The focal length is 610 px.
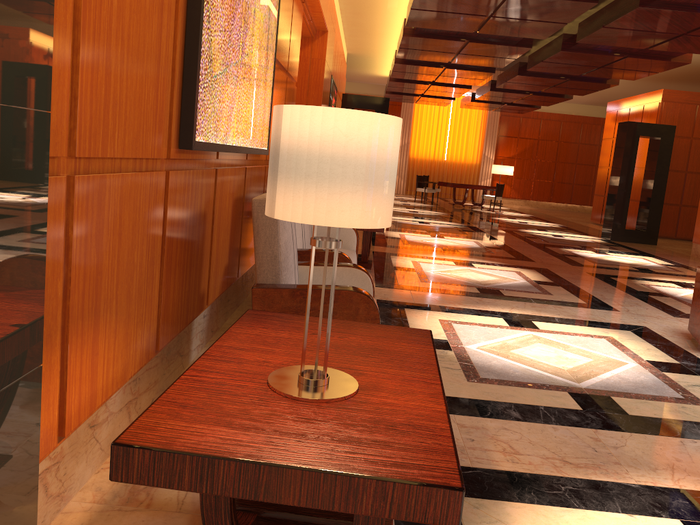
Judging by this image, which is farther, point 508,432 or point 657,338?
point 657,338

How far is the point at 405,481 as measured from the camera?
1.20m

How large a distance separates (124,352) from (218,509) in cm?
89

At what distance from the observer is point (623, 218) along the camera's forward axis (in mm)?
12702

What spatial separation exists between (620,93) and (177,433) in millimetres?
21599

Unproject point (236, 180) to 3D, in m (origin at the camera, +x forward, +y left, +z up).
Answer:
(3.74, 0.70, 0.36)

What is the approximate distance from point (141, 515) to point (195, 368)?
569mm

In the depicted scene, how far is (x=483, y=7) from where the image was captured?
7903 mm

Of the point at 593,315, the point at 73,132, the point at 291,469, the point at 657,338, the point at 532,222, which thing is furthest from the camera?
the point at 532,222

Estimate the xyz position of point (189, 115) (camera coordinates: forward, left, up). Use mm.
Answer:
(2490, 662, 503)

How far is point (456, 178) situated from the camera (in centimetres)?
2412

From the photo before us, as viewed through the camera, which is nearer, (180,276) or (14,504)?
(14,504)

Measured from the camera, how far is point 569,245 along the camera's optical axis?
11126mm

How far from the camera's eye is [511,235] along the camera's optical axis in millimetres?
11843

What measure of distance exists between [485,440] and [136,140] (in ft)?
6.19

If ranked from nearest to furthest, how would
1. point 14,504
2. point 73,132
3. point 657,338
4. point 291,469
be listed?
point 291,469, point 14,504, point 73,132, point 657,338

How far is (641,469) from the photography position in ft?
8.27

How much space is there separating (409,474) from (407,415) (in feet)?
0.94

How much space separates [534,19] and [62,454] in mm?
8097

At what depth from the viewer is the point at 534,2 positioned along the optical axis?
24.4 ft

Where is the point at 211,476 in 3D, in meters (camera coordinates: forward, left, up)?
(1.23, 0.28, -0.48)

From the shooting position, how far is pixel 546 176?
24066 millimetres
